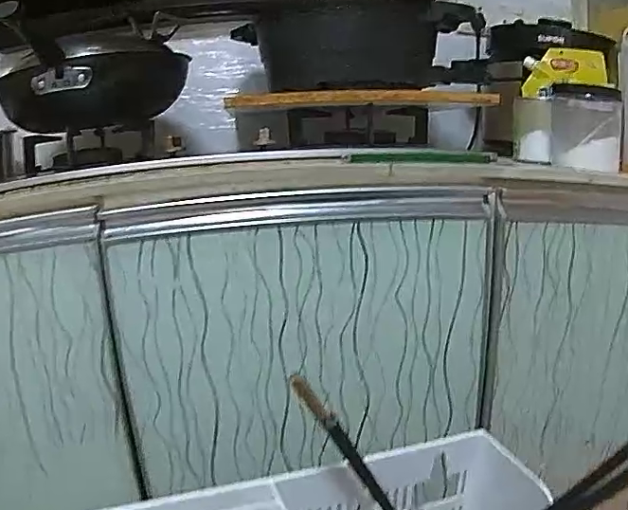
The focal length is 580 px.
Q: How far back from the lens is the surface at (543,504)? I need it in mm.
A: approximately 274 millimeters
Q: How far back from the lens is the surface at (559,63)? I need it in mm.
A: approximately 917 millimeters
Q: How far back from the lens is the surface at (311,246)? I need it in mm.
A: approximately 658 millimeters
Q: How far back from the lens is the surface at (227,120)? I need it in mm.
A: approximately 1190 millimeters
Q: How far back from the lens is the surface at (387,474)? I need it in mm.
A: approximately 315 millimeters
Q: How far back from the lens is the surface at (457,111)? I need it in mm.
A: approximately 1174 millimeters
